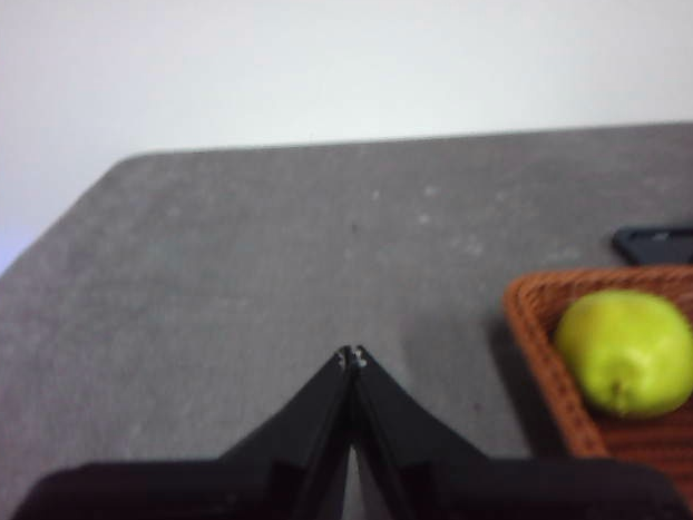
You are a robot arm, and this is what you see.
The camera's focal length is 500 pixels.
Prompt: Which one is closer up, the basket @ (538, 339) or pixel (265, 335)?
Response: the basket @ (538, 339)

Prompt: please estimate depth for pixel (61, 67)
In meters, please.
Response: 0.693 meters

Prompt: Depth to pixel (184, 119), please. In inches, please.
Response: 29.0 inches

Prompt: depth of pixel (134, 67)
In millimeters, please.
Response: 698 millimeters

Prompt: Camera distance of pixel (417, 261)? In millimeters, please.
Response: 474 millimeters

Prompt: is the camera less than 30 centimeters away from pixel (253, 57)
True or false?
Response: false

